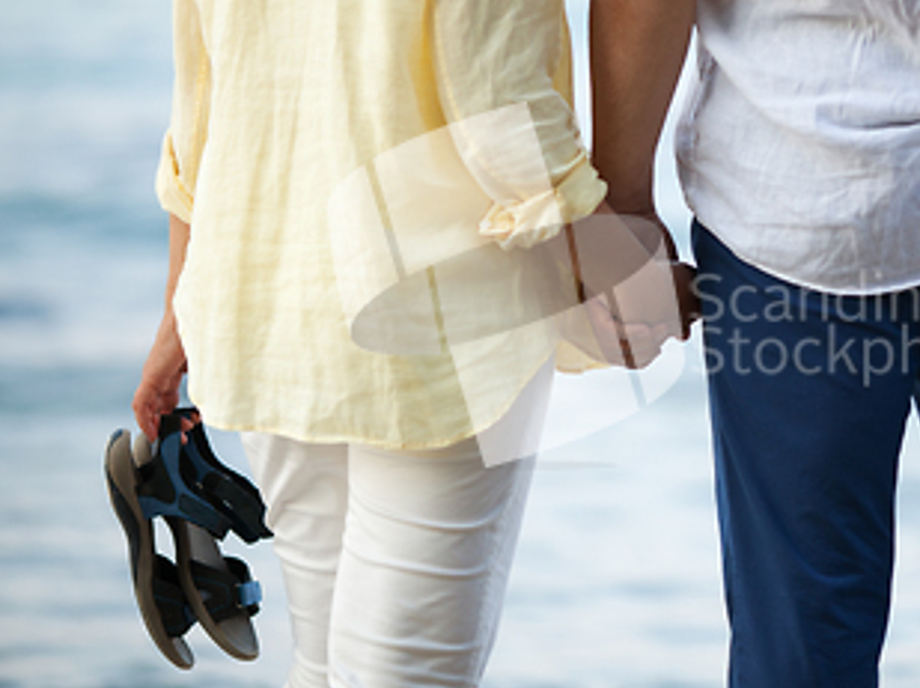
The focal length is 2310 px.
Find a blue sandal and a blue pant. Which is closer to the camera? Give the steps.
Blue sandal: pixel (195, 537), depth ≈ 227.2 cm
Blue pant: pixel (844, 486), depth ≈ 204.5 cm
Comparison: 204.5 < 227.2
Closer: blue pant
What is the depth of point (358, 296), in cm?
200.0
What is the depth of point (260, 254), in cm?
201.8
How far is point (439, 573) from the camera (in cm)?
205.9
